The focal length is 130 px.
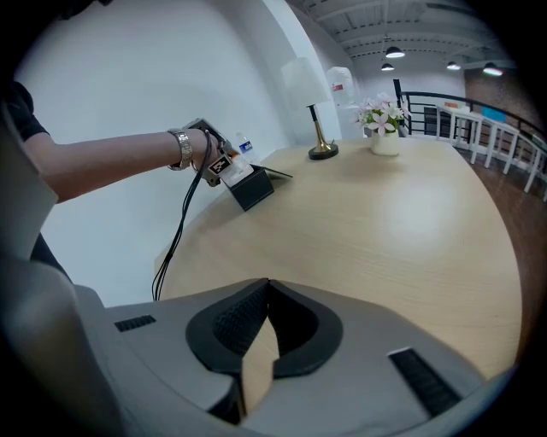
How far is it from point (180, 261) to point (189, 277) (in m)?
0.107

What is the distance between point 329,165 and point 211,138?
1.259ft

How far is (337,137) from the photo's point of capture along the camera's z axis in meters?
1.154

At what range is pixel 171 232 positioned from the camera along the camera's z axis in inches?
19.72

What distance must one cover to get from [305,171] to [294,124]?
0.776 m

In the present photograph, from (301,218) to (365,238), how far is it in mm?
142

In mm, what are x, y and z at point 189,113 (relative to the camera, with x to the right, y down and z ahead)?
(-398, -497, 447)

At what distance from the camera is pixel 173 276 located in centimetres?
32.1

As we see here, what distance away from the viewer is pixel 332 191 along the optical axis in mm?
317

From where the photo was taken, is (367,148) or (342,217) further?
(367,148)

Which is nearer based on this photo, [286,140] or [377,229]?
[377,229]

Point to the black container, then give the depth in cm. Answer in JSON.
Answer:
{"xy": [254, 189], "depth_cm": 39.2}

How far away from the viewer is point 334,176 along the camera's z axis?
1.195 feet

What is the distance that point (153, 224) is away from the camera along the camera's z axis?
440mm

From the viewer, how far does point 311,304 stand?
67mm

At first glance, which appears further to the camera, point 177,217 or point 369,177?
point 177,217

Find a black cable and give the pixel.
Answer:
(175, 242)

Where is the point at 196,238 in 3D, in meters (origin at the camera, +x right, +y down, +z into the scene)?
(-0.276, 0.075, 0.421)

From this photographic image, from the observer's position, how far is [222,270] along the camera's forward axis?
0.883 ft
